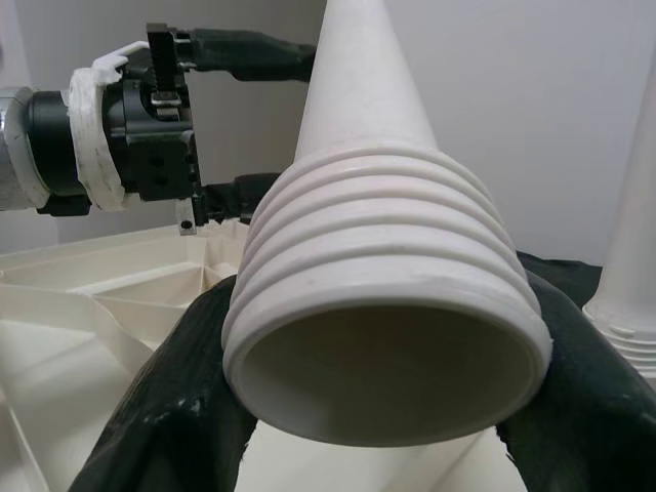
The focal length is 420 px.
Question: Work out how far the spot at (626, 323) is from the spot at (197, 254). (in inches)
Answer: It's about 14.9 inches.

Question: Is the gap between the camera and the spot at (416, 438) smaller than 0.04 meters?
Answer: no

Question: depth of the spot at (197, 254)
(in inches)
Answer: About 17.6 inches.

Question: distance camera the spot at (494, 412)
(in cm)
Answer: That's 6.4 centimeters.

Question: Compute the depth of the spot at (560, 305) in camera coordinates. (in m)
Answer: Approximately 0.067 meters.

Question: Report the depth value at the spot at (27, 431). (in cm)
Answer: Roughly 19.4 centimeters.

